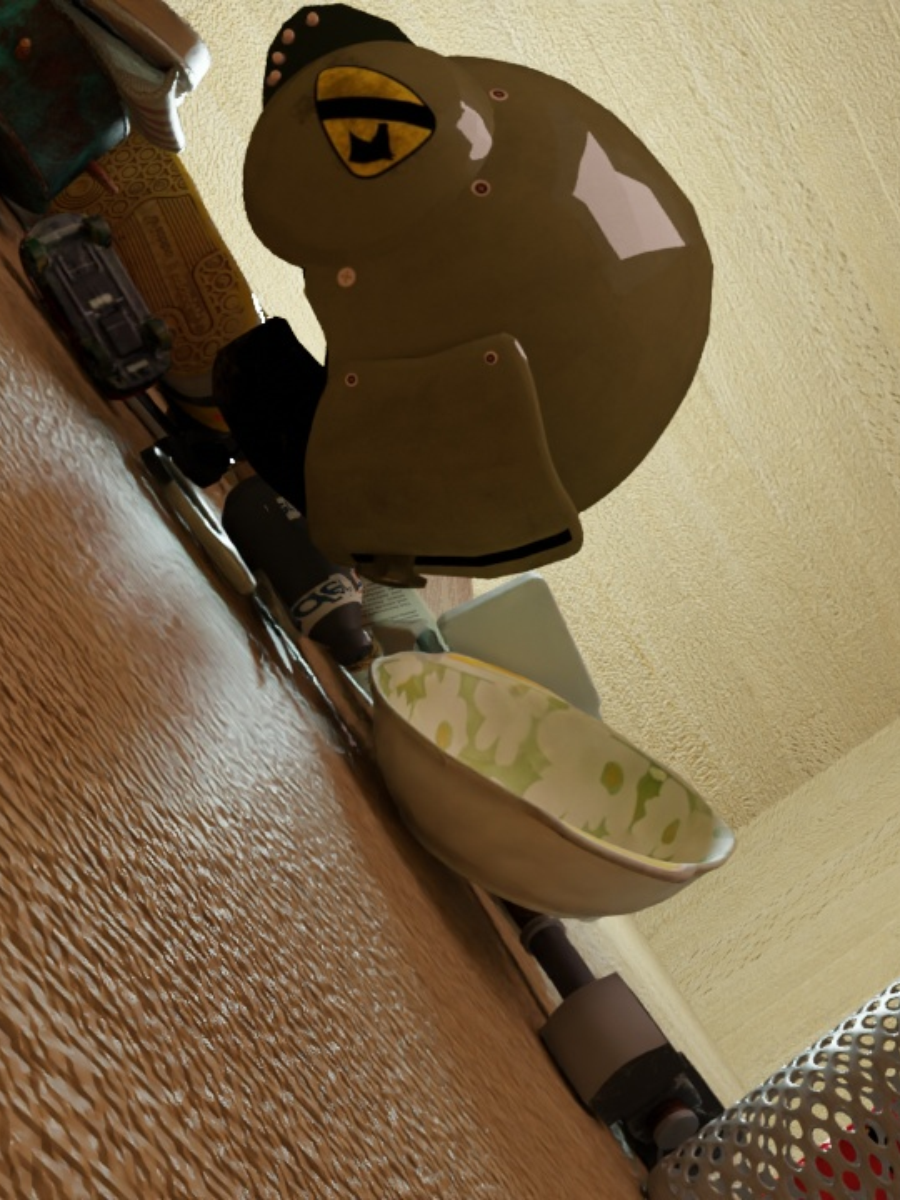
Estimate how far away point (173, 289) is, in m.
0.85
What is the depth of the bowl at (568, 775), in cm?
72.0
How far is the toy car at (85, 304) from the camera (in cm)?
71.5
